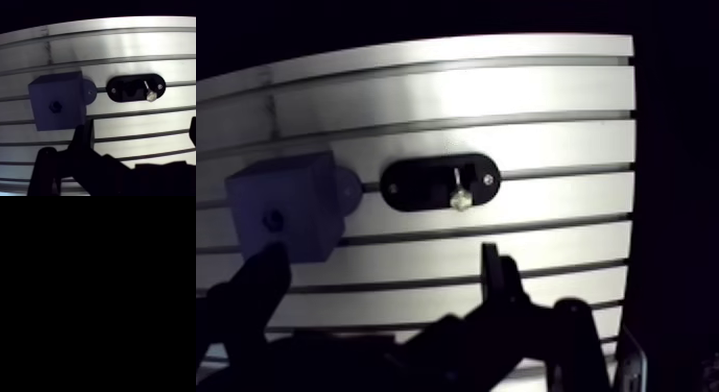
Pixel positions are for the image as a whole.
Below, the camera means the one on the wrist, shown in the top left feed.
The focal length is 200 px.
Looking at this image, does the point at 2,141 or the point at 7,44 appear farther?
the point at 2,141

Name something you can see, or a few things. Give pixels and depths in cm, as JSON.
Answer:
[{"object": "blue block", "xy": [57, 102], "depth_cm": 29.3}, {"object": "black oval holder", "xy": [122, 88], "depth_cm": 33.8}]

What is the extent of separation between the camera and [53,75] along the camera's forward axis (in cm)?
32.6

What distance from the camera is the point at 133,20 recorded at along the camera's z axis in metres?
0.314

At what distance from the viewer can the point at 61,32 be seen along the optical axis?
322 mm

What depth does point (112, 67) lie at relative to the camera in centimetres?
33.9

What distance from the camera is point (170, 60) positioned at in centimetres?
33.3

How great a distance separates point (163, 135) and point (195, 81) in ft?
0.406

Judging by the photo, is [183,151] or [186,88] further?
[183,151]

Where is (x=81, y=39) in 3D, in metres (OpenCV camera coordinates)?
(-0.029, -0.098, 0.326)

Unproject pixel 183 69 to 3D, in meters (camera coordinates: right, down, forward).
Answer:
(0.154, -0.051, 0.337)

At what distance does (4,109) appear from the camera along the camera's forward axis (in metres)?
0.366

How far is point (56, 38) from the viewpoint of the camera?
0.332 m

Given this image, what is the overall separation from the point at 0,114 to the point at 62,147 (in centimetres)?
14.3

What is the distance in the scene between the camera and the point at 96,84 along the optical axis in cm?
34.8

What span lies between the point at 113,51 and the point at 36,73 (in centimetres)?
14.1

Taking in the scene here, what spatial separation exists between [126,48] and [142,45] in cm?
2.8

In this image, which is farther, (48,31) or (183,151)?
(183,151)
